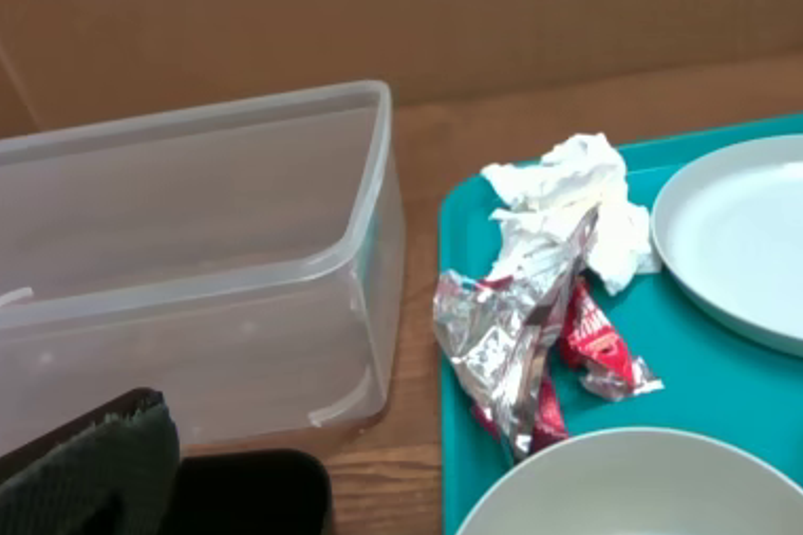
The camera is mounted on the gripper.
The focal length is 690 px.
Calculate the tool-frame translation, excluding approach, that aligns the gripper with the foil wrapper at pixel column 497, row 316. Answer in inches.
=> It's 0.1in to the left and 4.2in down.
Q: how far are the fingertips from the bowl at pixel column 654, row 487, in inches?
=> Something like 6.2in.
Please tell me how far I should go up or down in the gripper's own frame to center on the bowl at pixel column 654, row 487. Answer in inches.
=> Shift 4.7in down.
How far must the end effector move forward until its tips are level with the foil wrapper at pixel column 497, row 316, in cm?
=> Still 16.7cm.
